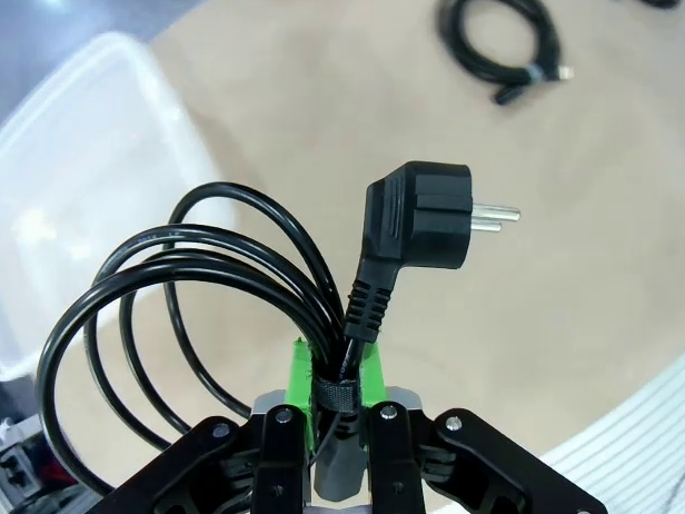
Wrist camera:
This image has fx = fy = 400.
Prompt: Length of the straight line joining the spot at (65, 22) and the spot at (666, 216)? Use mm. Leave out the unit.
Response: 2212

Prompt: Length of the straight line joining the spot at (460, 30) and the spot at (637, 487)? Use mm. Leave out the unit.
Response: 602

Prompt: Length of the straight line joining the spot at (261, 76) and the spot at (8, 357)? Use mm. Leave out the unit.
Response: 401

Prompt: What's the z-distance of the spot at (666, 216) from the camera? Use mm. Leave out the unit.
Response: 326

